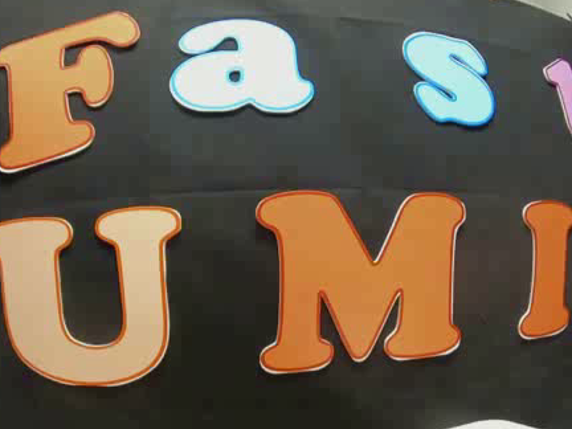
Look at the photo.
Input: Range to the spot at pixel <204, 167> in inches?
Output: Estimated at 25.5 in.
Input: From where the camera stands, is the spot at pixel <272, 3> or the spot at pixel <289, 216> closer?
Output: The spot at pixel <289, 216> is nearer the lens.
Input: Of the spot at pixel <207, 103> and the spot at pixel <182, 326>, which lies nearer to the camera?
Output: That would be the spot at pixel <182, 326>.
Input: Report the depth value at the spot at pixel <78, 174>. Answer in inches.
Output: 24.1 in.
